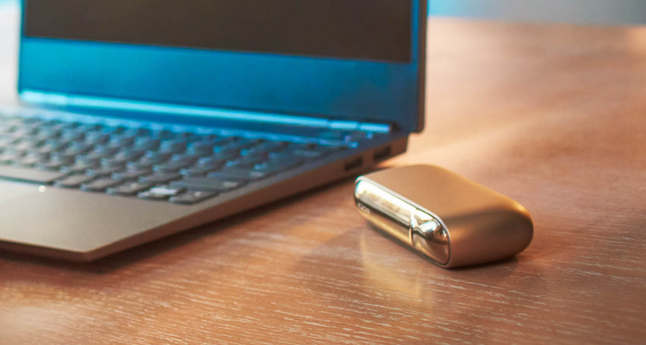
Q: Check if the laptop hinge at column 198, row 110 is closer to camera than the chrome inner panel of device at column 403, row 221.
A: no
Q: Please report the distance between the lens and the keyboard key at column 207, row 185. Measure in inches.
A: 21.3 in
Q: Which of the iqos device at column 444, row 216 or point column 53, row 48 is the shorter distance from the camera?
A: the iqos device at column 444, row 216
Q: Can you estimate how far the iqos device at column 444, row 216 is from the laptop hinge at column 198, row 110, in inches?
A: 11.6 in
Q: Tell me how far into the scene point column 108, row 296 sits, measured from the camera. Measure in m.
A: 0.470 m
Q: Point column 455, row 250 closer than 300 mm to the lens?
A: no
